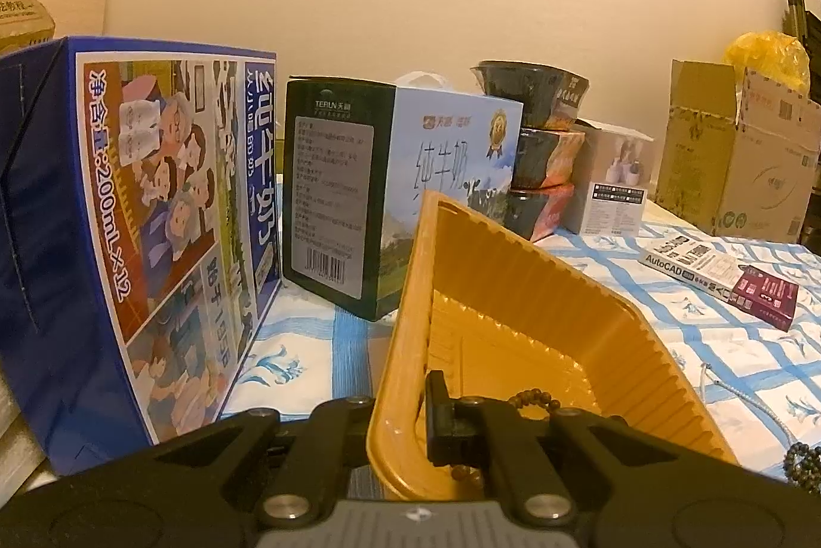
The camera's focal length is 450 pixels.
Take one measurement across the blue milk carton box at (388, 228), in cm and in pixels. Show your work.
Physical size ≈ 19.3 cm
Opposite edges: (377, 317), (406, 86)
Apparent size = √((406 − 377)² + (317 − 86)²) = 233 px
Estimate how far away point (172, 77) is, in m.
0.168
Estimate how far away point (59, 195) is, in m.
0.114
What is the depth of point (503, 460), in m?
0.074
